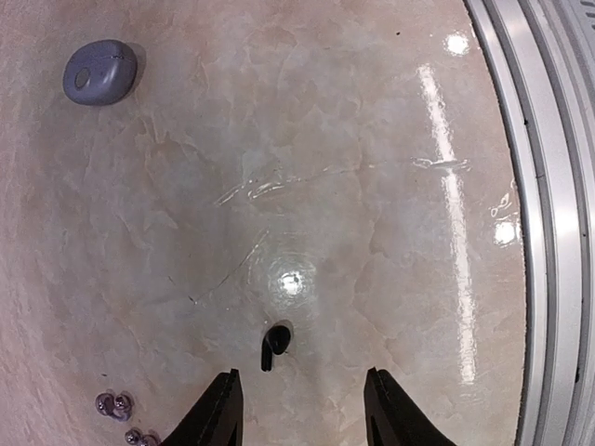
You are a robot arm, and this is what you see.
1. I'm trying to figure out if the table located at (x=372, y=186) or point (x=97, y=362) is closer to the camera. Which? Tell me briefly.
The table located at (x=372, y=186).
2. need distance the black earbud located at (x=271, y=345) to the table located at (x=372, y=186)
(Unit: cm) Tell me briefly.
Close to 10.2 cm.
3. At what distance from the camera does the black earbud located at (x=271, y=345) appear (cm)? Tell me briefly.
The camera is 17.2 cm from the black earbud located at (x=271, y=345).
4. what's the real distance point (x=123, y=95) to point (x=541, y=200)
(Unit: cm) Tell me briefly.
It's about 27.5 cm.
5. depth of point (x=488, y=30)
(Unit: cm) Tell me briefly.
Looks like 15.4 cm.
